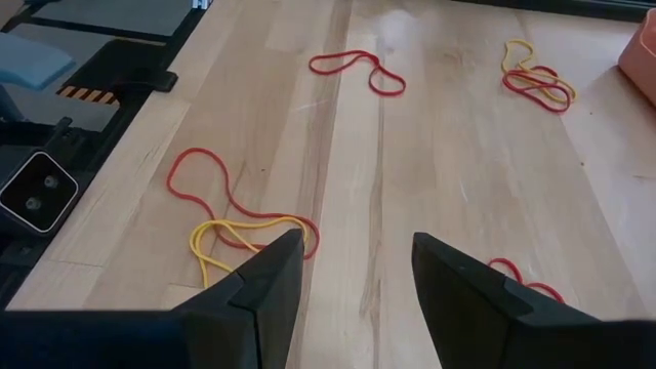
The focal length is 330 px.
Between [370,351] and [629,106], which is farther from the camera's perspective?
[629,106]

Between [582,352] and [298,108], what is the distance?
0.31m

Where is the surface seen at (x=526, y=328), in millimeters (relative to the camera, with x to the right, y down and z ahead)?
(32, 24, 55)

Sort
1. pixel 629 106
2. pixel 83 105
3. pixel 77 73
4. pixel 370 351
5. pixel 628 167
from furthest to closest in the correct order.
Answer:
pixel 77 73 → pixel 83 105 → pixel 629 106 → pixel 628 167 → pixel 370 351

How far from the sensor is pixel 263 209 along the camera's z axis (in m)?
0.26

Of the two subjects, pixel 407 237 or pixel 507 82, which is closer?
pixel 407 237

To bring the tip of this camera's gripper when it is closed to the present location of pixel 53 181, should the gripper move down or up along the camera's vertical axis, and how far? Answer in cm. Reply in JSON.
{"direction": "up", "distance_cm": 2.1}

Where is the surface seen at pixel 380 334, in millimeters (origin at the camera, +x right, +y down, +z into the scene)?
(31, 94, 208)

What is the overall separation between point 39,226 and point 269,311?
23.6 centimetres

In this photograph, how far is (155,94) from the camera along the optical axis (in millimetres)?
326

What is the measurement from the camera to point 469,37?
0.43m

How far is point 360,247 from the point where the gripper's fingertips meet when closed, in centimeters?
13.7

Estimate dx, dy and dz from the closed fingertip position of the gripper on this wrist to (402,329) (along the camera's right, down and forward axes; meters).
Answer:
(0.035, 0.073, 0.102)

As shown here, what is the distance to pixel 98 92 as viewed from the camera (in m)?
1.54

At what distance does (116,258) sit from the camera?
0.740ft

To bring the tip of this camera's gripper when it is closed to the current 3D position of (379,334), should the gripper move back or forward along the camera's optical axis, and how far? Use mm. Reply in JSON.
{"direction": "forward", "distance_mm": 99}

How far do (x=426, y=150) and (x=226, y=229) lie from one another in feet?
0.62

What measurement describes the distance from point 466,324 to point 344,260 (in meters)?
0.17

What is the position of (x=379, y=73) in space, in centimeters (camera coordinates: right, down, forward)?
(5.4, -12.6, 37.1)

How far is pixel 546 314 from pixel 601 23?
0.61 m

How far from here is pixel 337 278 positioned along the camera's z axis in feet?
0.75

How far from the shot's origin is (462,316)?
0.07 metres

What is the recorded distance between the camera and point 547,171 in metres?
0.30

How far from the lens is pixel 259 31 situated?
16.03 inches

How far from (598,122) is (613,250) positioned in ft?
0.52

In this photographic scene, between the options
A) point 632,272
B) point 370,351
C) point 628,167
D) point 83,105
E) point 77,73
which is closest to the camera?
point 370,351

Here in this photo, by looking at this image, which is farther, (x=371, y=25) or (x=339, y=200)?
(x=371, y=25)
